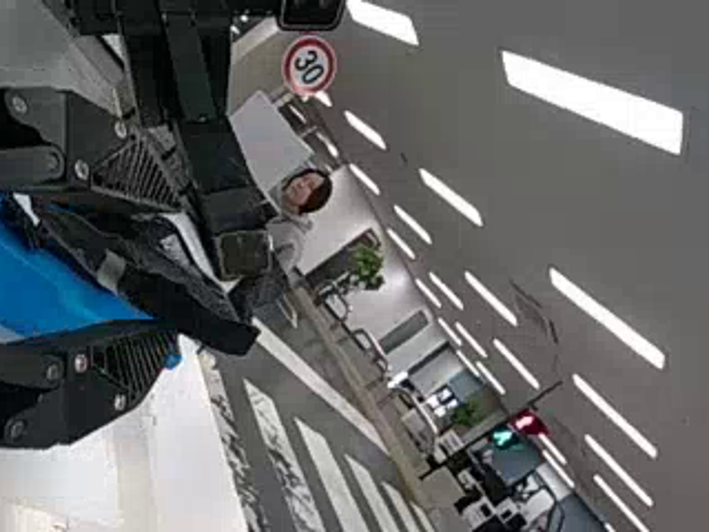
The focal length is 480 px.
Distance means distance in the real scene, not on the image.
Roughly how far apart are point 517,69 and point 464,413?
287.88 inches

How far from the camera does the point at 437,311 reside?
9413mm

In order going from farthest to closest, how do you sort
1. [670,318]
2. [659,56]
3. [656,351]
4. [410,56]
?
1. [410,56]
2. [656,351]
3. [670,318]
4. [659,56]

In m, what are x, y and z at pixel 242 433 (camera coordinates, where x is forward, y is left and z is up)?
(2.727, 0.645, -0.959)

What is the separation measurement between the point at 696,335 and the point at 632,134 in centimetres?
169.3

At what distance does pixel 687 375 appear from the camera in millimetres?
3886

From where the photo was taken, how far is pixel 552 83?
295.1 cm

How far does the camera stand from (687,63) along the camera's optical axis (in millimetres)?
2187

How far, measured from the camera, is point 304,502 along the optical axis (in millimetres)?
2869

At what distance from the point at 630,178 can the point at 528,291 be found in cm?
298.6

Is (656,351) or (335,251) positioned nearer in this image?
(656,351)

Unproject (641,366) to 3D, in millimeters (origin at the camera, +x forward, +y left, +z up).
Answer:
(4504, -2619, -925)

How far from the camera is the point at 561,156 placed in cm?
349.9

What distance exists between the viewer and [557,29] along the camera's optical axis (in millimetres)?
2761

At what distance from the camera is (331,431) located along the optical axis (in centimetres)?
453.6

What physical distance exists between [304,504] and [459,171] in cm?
376.5

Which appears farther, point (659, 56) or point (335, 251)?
point (335, 251)
